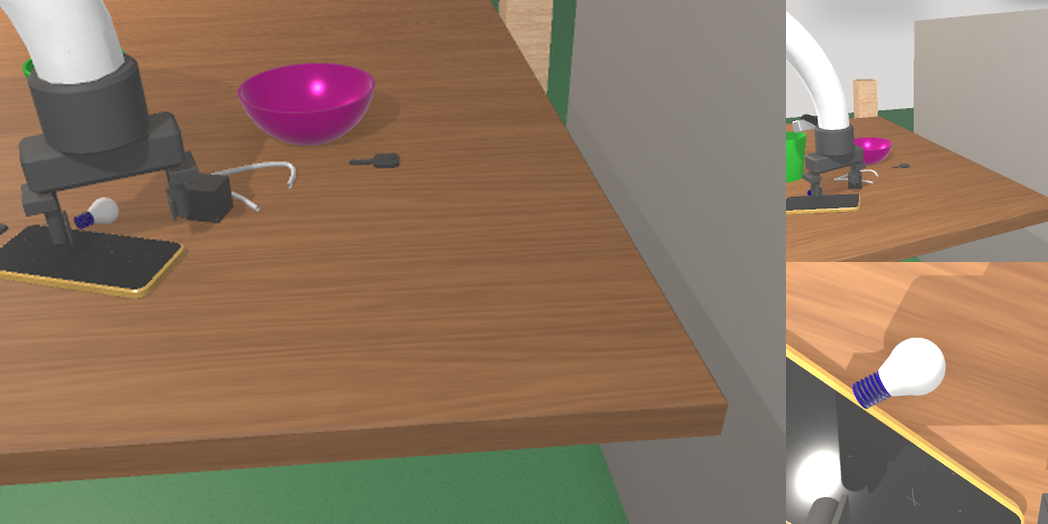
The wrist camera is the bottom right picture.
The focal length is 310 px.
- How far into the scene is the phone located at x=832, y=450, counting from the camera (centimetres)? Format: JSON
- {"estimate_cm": 13.5}
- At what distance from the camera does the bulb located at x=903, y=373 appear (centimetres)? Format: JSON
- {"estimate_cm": 11.1}
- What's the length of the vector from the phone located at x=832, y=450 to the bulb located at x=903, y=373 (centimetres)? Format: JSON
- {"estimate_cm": 5.1}
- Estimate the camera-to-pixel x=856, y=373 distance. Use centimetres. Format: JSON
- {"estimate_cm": 13.3}
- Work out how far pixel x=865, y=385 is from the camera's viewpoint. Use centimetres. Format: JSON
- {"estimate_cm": 11.9}
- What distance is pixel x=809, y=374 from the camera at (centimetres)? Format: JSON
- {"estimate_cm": 12.5}
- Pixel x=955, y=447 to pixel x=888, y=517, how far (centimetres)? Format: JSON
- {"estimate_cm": 4.5}
